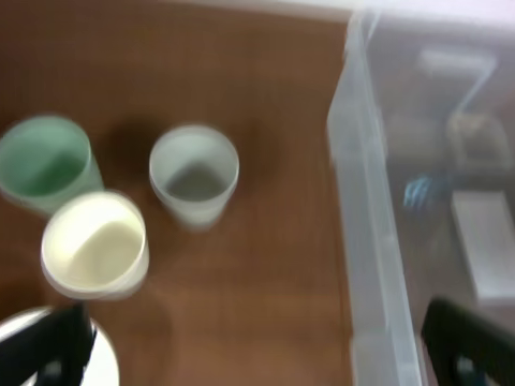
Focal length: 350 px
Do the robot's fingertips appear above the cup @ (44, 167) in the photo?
No.

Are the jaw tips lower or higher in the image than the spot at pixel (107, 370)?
In the image, the jaw tips appear higher than the spot at pixel (107, 370).

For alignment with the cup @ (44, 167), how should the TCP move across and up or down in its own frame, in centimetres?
Shift 21.4 cm to the left and 5.5 cm down.

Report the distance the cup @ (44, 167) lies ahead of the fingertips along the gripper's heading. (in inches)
Estimated 9.7 in.

